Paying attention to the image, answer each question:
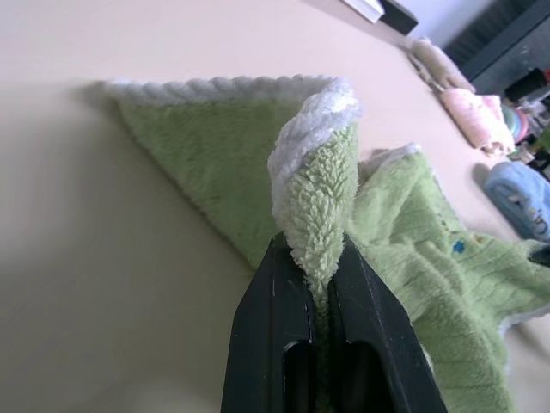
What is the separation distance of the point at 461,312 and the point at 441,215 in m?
0.104

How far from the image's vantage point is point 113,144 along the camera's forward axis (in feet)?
0.446

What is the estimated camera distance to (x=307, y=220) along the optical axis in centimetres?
6.8

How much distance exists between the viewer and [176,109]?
128 mm

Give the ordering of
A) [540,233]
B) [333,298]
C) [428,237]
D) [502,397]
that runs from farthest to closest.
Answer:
[540,233], [428,237], [502,397], [333,298]

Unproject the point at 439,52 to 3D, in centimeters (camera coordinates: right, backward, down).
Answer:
(33.6, -68.2, -31.9)

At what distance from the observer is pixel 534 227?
1.484ft

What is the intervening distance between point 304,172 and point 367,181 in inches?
6.62

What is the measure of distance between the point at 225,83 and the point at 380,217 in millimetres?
141

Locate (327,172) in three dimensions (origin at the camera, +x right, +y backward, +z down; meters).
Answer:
(0.011, -0.069, -0.007)

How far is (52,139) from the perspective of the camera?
0.126 m

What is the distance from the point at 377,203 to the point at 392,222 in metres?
0.022

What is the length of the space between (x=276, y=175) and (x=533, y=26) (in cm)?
127.7

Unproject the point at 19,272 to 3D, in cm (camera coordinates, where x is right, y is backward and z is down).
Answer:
(-7.5, -9.8, 1.9)

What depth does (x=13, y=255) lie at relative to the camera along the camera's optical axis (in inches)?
3.91

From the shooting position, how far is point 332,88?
85 mm

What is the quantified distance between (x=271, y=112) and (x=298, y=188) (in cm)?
5.1

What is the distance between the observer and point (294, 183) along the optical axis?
0.069 m

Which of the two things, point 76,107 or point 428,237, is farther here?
point 428,237

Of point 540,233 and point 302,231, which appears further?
point 540,233

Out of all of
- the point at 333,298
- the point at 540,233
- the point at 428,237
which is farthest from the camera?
the point at 540,233

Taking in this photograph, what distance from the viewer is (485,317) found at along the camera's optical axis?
217mm

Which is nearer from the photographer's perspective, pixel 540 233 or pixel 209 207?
pixel 209 207
